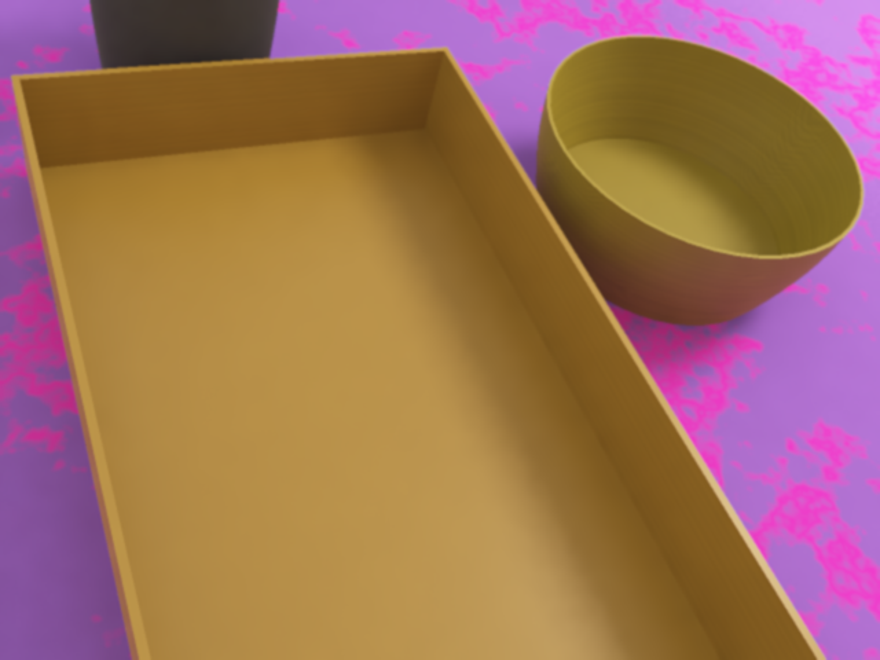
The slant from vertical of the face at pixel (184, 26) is 2 deg.
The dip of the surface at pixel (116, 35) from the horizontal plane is 86 deg.
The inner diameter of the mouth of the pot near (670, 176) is 14 centimeters.
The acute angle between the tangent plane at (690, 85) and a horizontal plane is 80 deg.
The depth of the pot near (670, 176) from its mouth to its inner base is 5 centimeters.
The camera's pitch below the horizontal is 49 deg.
